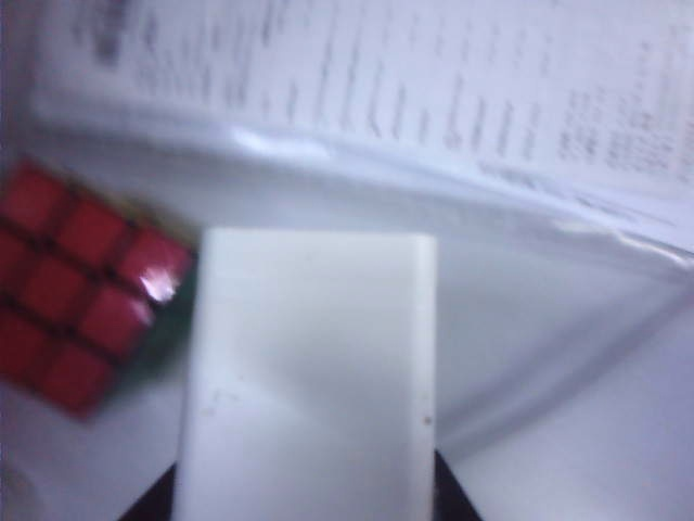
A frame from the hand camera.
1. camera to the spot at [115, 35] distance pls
About 190 millimetres.
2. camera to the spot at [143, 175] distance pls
About 193 millimetres.
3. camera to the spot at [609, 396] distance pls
About 196 millimetres.
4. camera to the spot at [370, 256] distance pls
About 79 millimetres.
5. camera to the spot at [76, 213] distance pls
About 138 millimetres.
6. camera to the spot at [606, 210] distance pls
About 193 millimetres.
